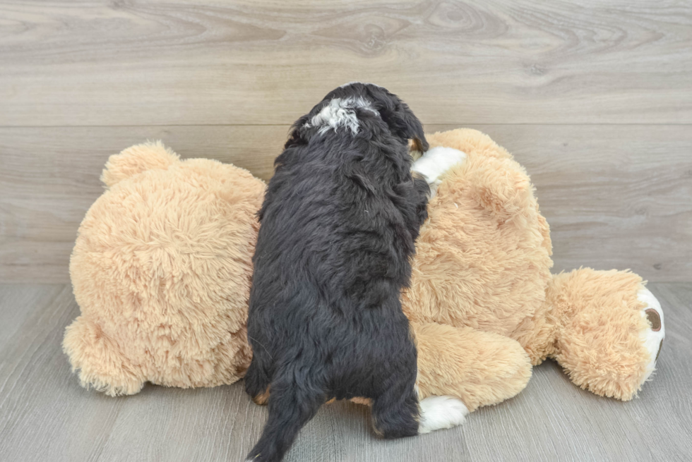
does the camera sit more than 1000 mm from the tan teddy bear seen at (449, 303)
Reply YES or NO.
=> NO
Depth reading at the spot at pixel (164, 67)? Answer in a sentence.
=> Along the camera's viewing axis, the spot at pixel (164, 67) is 896 mm out.
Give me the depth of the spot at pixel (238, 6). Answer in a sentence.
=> As far as I can tell, the spot at pixel (238, 6) is 873 mm from the camera.
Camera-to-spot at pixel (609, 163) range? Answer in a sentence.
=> Seen from the camera, the spot at pixel (609, 163) lies at a depth of 947 mm.
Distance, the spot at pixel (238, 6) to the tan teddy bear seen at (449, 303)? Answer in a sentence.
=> The real-world distance between the spot at pixel (238, 6) and the tan teddy bear seen at (449, 303) is approximately 424 mm.
